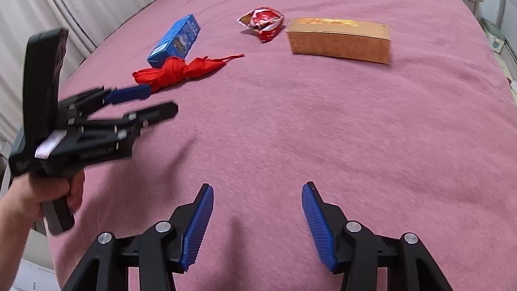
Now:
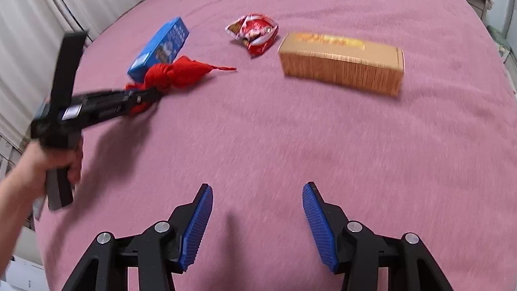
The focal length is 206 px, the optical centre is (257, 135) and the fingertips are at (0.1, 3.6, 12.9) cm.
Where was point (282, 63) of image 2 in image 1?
[290, 42]
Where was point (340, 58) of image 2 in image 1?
[337, 33]
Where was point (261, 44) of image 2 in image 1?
[271, 31]
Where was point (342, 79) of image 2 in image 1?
[341, 52]
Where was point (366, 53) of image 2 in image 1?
[359, 29]
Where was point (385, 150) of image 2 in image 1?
[381, 101]
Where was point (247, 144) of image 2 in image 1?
[265, 104]
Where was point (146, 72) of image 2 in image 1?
[164, 62]
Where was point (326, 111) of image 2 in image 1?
[329, 75]
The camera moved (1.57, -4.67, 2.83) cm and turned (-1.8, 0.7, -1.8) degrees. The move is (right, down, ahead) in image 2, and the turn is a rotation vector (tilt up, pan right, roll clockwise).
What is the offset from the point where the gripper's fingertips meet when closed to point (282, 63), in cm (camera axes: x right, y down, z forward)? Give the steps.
Same point in image 1: (290, 42)
Lens distortion: too large to triangulate
Estimated depth ≈ 20.7 cm
Right of the camera ≈ 2.7 cm
Down from the camera ≈ -7.5 cm
From the fingertips = (right, down, depth) - fingertips = (2.7, -7.5, 20.7) - (0.1, 3.6, 12.9) = (2.6, -11.1, 7.8) cm
Between the fingers? no
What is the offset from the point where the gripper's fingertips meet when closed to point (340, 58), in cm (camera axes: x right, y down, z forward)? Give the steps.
Same point in image 1: (337, 33)
Lens distortion: too large to triangulate
Estimated depth ≈ 16.8 cm
Right of the camera ≈ 7.6 cm
Down from the camera ≈ -7.0 cm
From the fingertips = (right, down, depth) - fingertips = (7.6, -7.0, 16.8) - (0.1, 3.6, 12.9) = (7.5, -10.6, 3.9) cm
Between the fingers? no
